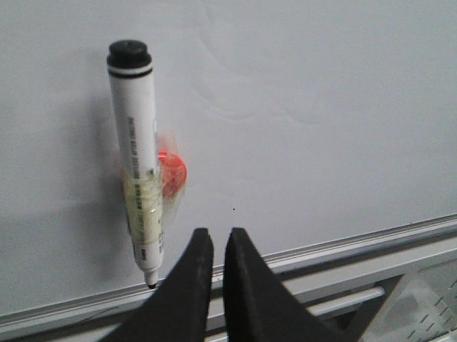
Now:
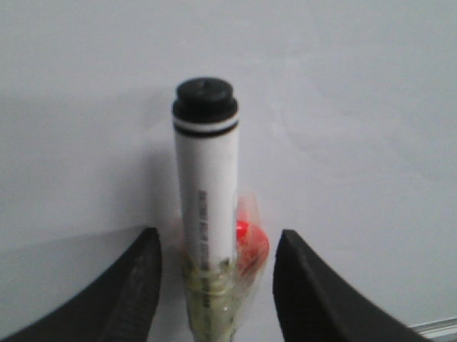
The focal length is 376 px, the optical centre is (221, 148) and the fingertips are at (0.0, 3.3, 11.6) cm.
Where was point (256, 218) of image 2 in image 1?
[175, 149]
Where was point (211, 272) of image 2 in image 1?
[141, 180]
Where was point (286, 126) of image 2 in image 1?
[191, 79]
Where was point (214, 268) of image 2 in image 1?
[143, 176]
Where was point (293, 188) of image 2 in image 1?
[200, 126]
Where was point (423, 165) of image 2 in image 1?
[294, 110]
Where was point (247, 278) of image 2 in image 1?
[171, 194]
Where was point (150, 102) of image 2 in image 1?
[90, 60]
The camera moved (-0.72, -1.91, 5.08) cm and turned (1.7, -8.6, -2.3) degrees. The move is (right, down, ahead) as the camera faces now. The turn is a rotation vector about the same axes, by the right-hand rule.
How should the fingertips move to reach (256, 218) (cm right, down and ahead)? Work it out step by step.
Match in image 1: (175, 149)
Lens distortion: small
Corrected for the turn = (175, 149) rotated by (-1.7, 8.6, 2.3) degrees = (231, 159)
Shift in y = 159 − 218 = -59 px
Pixels from centre = 159 − 148 = 11 px
Depth = (focal length × move down − pixels from centre × move ahead) / shift = (376 × (-1.91) − 11 × 5.08) / (-59) = (-718.16 − 55.88) / (-59) = -774.04 / (-59) = 13.1 cm
Right of the camera = (x − centre x) × depth / focal length = (256 − 221) × 13.1 / 376 = 1.2 cm
Down from the camera = (y − centre y) × depth / focal length = (218 − 148) × 13.1 / 376 = 2.4 cm
Offset = (right, down, depth) − fingertips = (1.2, 2.4, 13.1) − (0.0, 3.3, 11.6) = (1.2, -0.9, 1.5) cm
Between the fingers? no
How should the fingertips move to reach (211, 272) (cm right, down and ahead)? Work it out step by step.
Match in image 1: (141, 180)
Lens distortion: small
Corrected for the turn = (141, 180) rotated by (-1.7, 8.6, 2.3) degrees = (197, 188)
Shift in y = 188 − 272 = -84 px
Pixels from centre = 188 − 148 = 40 px
Depth = (focal length × move down − pixels from centre × move ahead) / shift = (376 × (-1.91) − 40 × 5.08) / (-84) = (-718.16 − 203.2) / (-84) = -921.36 / (-84) = 11.0 cm
Right of the camera = (x − centre x) × depth / focal length = (211 − 221) × 11.0 / 376 = -0.3 cm
Down from the camera = (y − centre y) × depth / focal length = (272 − 148) × 11.0 / 376 = 3.6 cm
Offset = (right, down, depth) − fingertips = (-0.3, 3.6, 11.0) − (0.0, 3.3, 11.6) = (-0.3, 0.3, -0.6) cm
Between the fingers? yes
